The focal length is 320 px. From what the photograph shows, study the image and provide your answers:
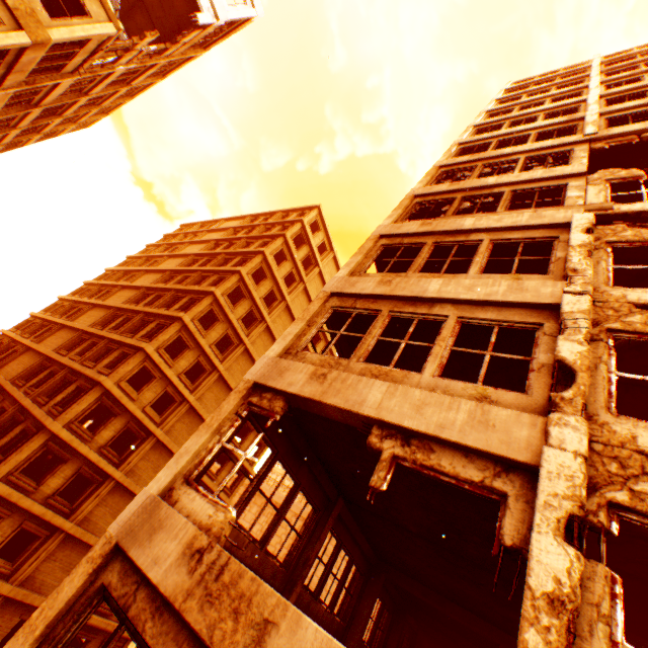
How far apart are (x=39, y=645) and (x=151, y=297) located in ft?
90.1

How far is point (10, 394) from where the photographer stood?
21719 mm

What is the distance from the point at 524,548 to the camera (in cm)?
317

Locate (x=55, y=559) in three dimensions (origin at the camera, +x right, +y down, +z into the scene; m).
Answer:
(-14.71, 12.89, 17.73)

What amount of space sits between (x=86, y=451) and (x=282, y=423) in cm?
1737

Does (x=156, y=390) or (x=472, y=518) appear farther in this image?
(x=156, y=390)

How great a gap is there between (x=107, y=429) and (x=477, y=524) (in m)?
20.7

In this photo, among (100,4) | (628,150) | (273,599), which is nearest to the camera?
(273,599)

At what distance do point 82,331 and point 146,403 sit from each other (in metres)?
10.5

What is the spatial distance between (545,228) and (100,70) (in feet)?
70.7

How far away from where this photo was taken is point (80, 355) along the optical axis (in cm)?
2361

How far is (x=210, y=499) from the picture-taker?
4.72 metres

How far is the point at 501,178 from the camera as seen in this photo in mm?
10172

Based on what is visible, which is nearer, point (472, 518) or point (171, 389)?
point (472, 518)

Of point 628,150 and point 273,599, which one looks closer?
point 273,599

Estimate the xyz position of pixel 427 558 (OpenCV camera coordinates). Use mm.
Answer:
(2800, 6324, 8742)

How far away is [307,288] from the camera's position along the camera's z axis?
32.2 meters

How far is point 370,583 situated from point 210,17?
25551mm

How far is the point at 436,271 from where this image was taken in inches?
389

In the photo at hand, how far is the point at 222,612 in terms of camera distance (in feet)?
11.2

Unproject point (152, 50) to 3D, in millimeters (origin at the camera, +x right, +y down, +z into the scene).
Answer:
(-8831, -14093, 16672)

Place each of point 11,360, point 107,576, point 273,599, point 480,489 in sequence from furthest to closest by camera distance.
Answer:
point 11,360, point 107,576, point 480,489, point 273,599

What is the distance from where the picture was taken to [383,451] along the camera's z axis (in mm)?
4434
